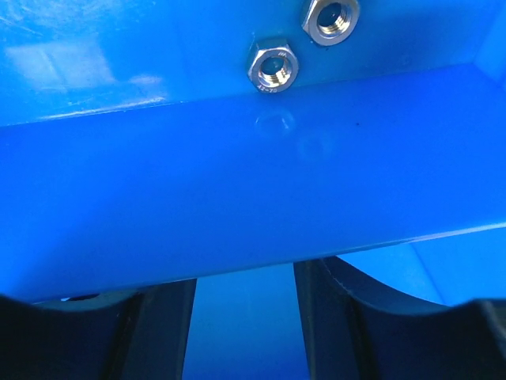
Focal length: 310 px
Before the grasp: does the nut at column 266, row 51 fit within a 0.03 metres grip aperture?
Yes.
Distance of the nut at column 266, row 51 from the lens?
0.08 metres.
